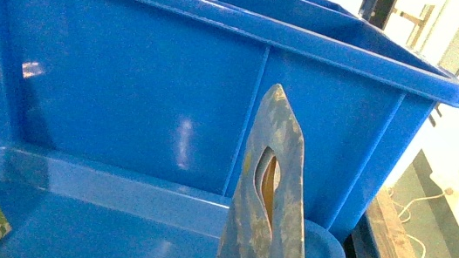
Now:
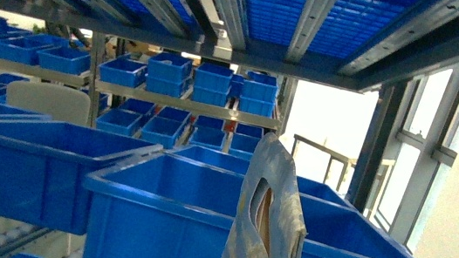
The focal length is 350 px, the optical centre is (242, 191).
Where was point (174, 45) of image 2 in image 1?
out of view
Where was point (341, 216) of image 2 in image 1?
[339, 20]
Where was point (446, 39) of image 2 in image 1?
out of view
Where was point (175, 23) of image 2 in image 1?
out of view
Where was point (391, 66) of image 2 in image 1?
out of view
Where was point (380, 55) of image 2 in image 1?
out of view
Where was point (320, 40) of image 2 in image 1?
out of view
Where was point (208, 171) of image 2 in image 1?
out of view
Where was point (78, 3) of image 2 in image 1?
out of view
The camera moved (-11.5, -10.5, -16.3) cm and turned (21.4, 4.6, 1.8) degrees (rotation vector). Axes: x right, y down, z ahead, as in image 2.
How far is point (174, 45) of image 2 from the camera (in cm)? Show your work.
Same point in image 1: out of view, so can't triangulate
Estimated depth ≈ 92.0 cm
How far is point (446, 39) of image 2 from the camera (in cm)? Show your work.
Same point in image 1: out of view, so can't triangulate
Estimated depth ≈ 55.8 cm
